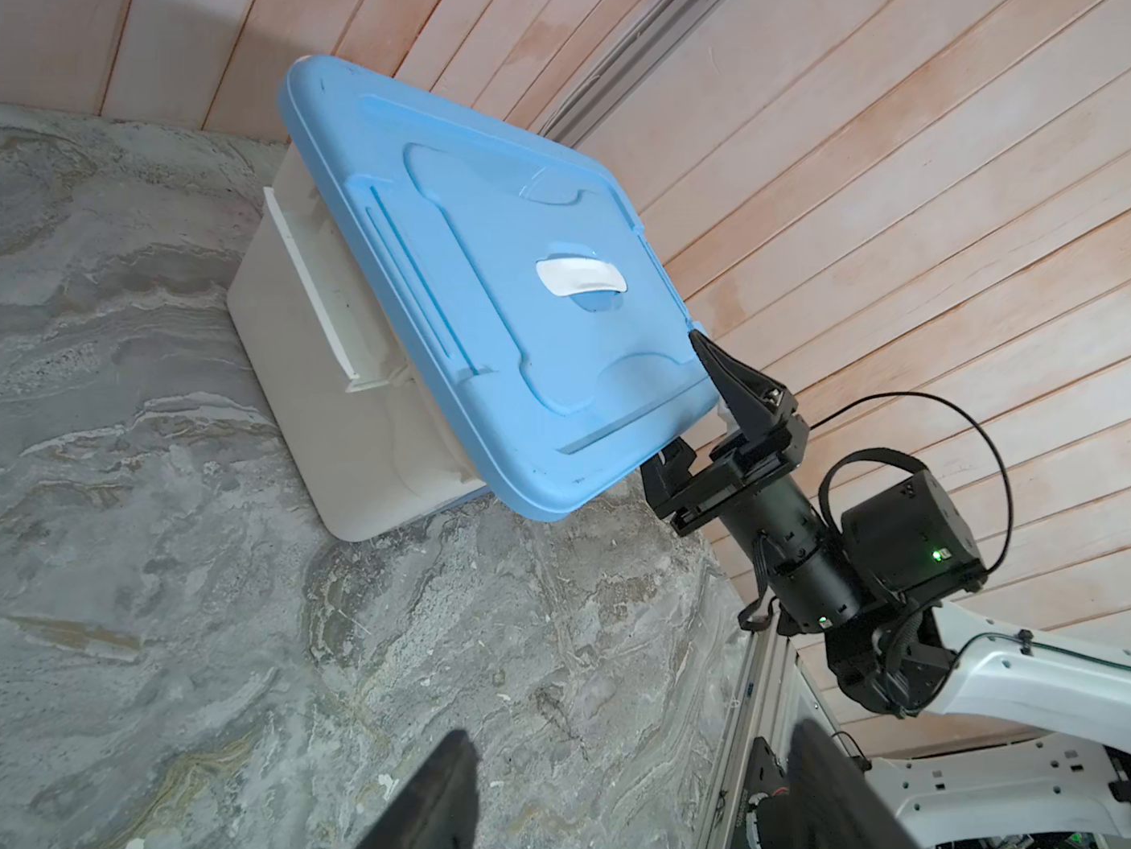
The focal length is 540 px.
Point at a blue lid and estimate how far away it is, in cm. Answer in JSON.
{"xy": [489, 225], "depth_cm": 31.1}
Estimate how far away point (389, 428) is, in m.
0.284
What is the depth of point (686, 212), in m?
0.733
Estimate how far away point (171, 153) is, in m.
0.386
